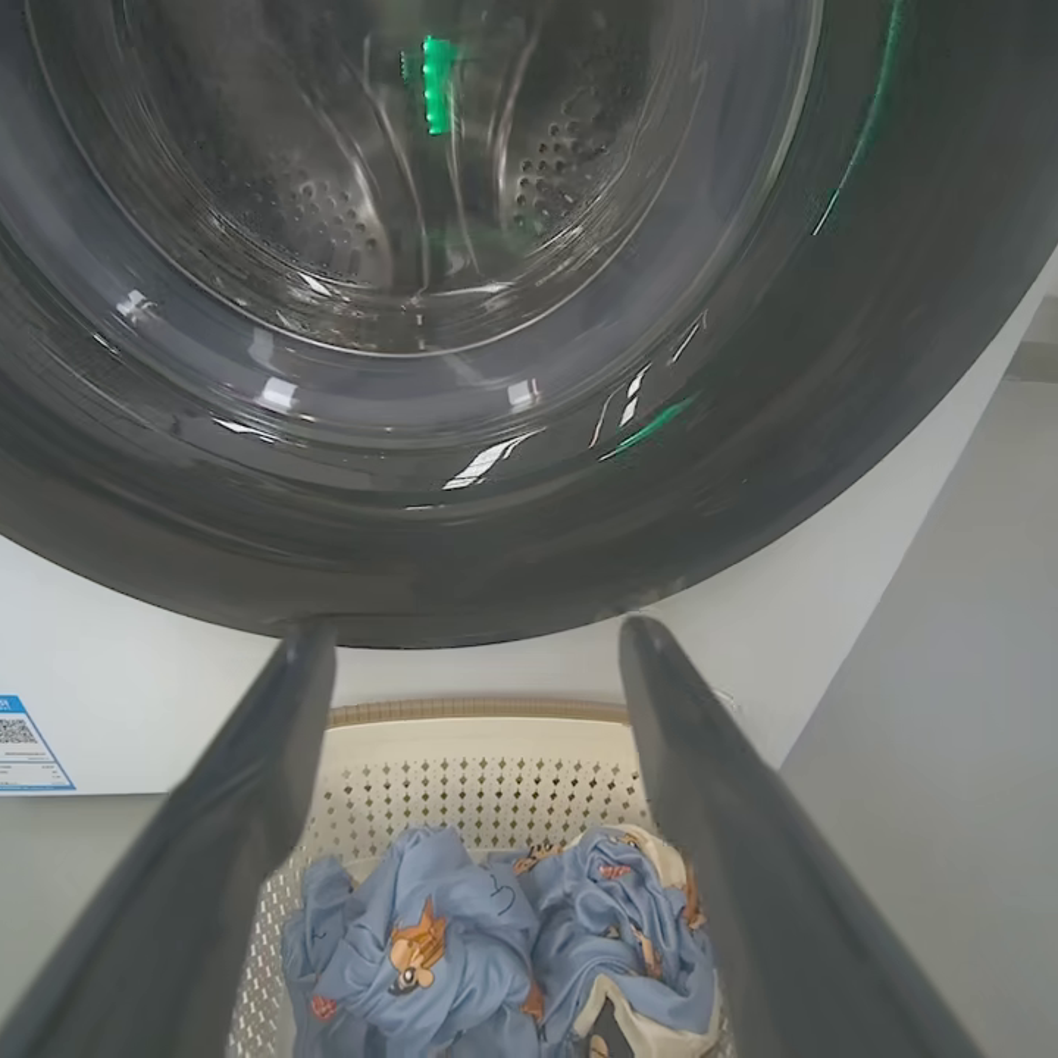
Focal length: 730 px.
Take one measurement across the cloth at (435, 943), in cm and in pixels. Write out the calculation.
Real span ~ 14.1 cm
Opposite edges: (282, 943), (531, 943)
Span in pixels = 531 - 282 = 249 px
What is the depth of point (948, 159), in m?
0.235
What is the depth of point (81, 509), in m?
0.301
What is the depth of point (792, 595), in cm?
41.9
